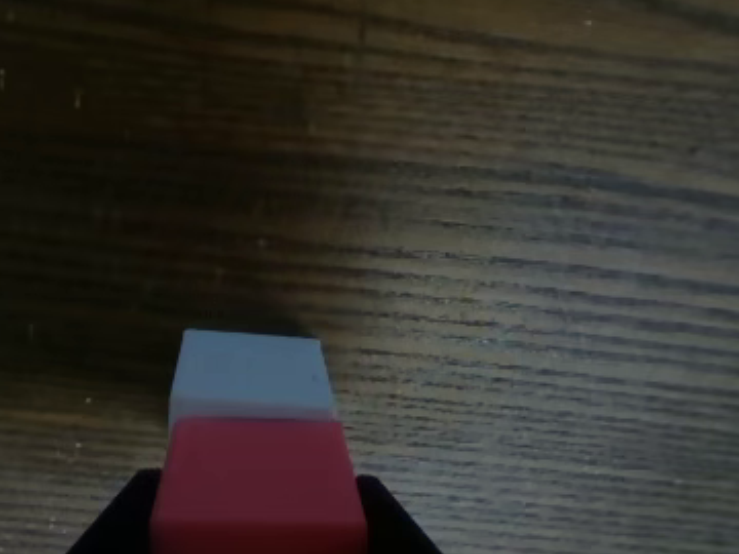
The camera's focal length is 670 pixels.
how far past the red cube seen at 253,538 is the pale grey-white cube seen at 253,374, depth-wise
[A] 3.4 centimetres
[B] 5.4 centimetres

A

